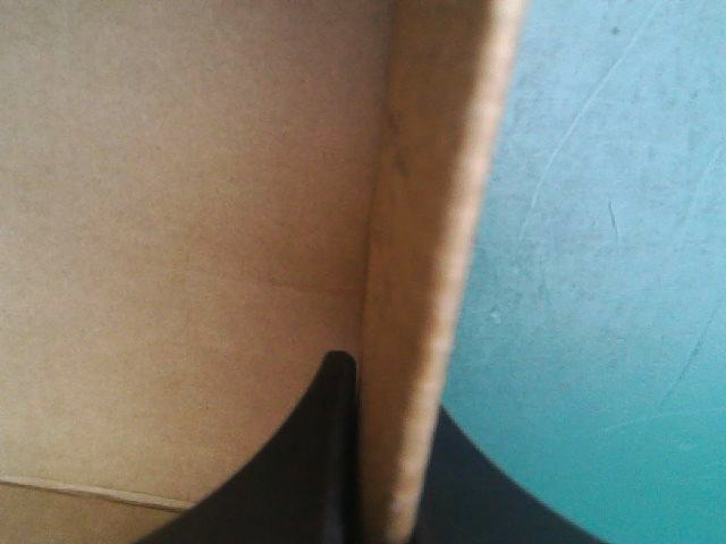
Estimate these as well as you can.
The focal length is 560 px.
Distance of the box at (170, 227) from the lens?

In camera coordinates, the box at (170, 227) has a depth of 17.5 centimetres.

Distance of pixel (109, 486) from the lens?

In camera coordinates, pixel (109, 486) has a depth of 19.5 centimetres.

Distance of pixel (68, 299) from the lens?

In camera coordinates, pixel (68, 299) has a depth of 17.9 centimetres.

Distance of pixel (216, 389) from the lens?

In camera coordinates, pixel (216, 389) has a depth of 18.6 centimetres.

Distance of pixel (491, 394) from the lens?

In camera coordinates, pixel (491, 394) has a depth of 19.0 centimetres.

